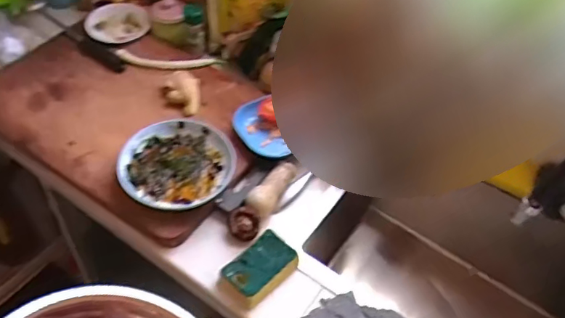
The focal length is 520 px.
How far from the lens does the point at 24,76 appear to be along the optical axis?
3.110 ft

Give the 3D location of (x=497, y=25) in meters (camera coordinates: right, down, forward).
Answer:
(0.384, -0.240, 0.927)

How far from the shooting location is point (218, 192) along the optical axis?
80.0 centimetres

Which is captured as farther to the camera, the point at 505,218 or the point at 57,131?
the point at 505,218

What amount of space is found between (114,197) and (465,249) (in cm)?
70.4

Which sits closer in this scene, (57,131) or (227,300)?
(227,300)

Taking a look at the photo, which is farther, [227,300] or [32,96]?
[32,96]

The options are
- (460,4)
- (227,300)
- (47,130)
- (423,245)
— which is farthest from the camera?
(423,245)

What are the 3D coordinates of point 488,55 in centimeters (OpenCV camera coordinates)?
(39.0, -19.6, 98.0)

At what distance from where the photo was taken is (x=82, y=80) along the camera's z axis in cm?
95.7

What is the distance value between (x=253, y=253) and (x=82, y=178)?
11.85 inches

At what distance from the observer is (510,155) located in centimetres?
104.4

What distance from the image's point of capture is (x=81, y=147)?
865 mm

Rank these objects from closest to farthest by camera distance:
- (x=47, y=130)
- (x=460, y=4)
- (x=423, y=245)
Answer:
(x=47, y=130) → (x=460, y=4) → (x=423, y=245)

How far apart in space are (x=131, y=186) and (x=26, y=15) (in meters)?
0.53

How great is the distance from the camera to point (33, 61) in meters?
0.98

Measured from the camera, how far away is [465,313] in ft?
3.41

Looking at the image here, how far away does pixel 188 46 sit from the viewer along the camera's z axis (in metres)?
1.04

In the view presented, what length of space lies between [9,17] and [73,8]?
0.14m

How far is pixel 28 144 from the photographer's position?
0.86 meters

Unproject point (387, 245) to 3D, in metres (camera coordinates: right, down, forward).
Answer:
(0.233, 0.192, 1.147)

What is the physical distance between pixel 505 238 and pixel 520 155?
0.17 m

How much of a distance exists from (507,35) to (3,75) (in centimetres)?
91.9
